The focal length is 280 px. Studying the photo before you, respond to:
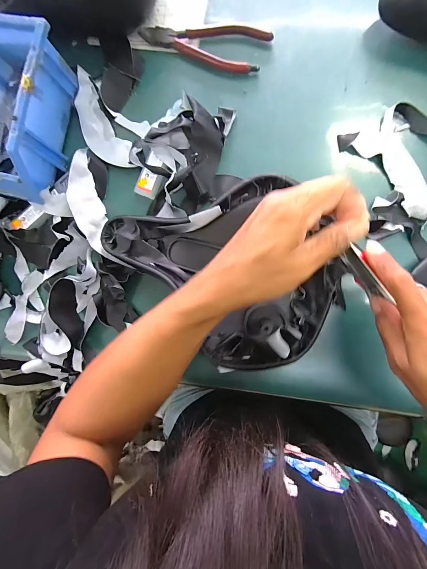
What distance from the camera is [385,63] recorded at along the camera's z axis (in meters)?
0.31

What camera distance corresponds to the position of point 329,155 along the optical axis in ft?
1.03

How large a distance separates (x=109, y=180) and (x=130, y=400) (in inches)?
10.53

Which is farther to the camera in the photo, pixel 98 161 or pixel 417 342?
pixel 98 161

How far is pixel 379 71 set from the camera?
1.020 ft

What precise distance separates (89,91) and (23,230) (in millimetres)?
193

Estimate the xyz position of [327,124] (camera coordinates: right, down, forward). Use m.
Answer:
(0.130, -0.183, 0.316)

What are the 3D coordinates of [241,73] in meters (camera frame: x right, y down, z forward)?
(0.034, -0.252, 0.330)

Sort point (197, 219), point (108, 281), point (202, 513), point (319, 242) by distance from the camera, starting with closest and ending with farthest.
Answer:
1. point (202, 513)
2. point (319, 242)
3. point (197, 219)
4. point (108, 281)

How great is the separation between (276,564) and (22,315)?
1.165ft

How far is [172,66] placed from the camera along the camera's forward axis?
34.3 centimetres

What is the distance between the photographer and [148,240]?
11.82 inches

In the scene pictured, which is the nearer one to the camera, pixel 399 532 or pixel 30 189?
pixel 399 532

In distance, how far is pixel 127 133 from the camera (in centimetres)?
35.2

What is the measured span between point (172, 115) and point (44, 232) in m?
0.22

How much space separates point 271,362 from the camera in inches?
10.31

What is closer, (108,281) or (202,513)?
(202,513)

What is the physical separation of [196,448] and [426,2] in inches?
18.10

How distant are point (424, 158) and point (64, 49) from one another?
1.527 ft

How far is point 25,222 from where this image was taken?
0.35 metres

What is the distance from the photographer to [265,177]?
25.7 cm

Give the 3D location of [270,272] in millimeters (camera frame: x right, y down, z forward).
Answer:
(37, -8, 180)

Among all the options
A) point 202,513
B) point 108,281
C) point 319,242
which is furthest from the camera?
point 108,281
